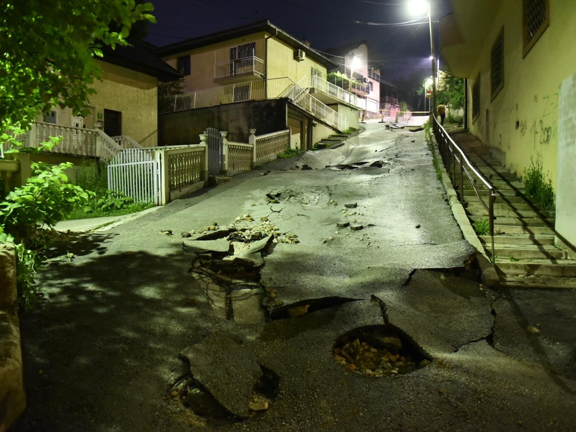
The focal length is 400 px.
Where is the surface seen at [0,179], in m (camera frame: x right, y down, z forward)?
(-3.65, -0.47, 5.14)

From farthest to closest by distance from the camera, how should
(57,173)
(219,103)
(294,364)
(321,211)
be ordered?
(219,103)
(321,211)
(57,173)
(294,364)

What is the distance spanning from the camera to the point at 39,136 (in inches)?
484

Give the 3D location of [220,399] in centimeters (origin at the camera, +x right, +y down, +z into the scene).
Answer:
(-50, 136, 299)

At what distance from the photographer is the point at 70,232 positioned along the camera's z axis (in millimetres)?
7523

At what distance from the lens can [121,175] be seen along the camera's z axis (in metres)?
11.6

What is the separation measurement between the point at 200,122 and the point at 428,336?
67.7 feet

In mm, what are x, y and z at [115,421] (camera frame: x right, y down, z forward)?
(-1146, 1363, 2680)

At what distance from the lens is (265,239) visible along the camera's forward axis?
6.75m

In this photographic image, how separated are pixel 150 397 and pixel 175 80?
19.4 m

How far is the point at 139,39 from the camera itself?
2328cm

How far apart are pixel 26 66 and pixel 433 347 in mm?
4435

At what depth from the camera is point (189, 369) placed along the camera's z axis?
334 cm

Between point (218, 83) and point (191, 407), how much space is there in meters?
25.0

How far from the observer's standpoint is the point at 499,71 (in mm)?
12450

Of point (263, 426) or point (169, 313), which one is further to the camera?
point (169, 313)

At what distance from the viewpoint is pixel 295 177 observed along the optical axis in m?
12.4

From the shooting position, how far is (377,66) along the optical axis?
165ft

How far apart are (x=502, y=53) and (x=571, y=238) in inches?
318

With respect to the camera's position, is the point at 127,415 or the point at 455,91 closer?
the point at 127,415

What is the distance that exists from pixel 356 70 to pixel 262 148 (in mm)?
33070

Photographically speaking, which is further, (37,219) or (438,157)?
(438,157)

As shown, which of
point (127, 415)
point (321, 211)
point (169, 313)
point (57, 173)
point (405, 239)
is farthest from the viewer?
point (321, 211)
